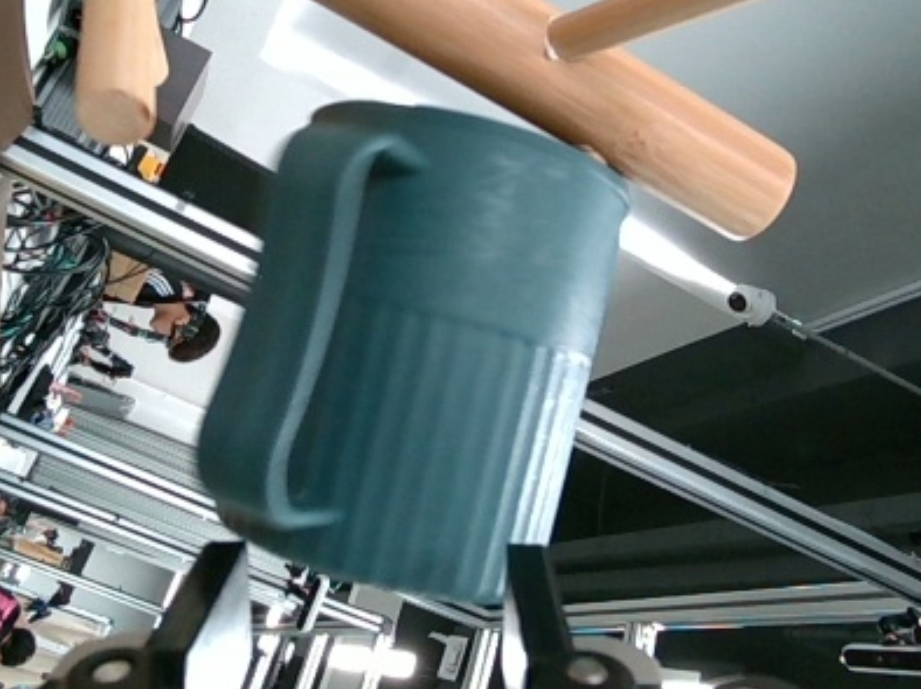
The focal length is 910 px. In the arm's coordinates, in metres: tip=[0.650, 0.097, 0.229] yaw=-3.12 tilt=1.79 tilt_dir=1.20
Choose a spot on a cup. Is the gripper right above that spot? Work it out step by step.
Cup: pixel (417, 353)
Going straight down, the gripper lands at: (348, 577)
Offset right in the image ≈ 0.037 m
Offset up in the image ≈ -0.021 m, ignoring height (the point only appears above the landing spot because of the viewpoint)
Image right, in the arm's axes = (cos(yaw), sin(yaw)) = (cos(-3.12), sin(-3.12)) = (-1.000, -0.022)
Image up, in the arm's axes = (-sin(yaw), cos(yaw)) = (0.022, -1.000)
Move = offset right * image right + offset up * image up = 0.037 * (-1.000, -0.022) + (-0.021) * (0.022, -1.000) = (-0.037, 0.020) m
Goal = tip + move = (0.650, 0.097) + (-0.037, 0.020) = (0.613, 0.117) m
Length of the move = sqrt((-0.037)^2 + 0.020^2) = 0.042 m
Lined up (within 0.02 m)? 0.042 >= 0.02, so no
